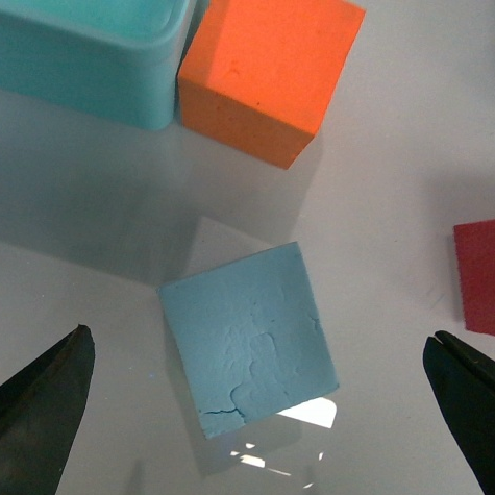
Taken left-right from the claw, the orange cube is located 0.010 m to the right.
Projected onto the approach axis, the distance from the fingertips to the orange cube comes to 0.107 m.
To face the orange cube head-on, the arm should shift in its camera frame up.
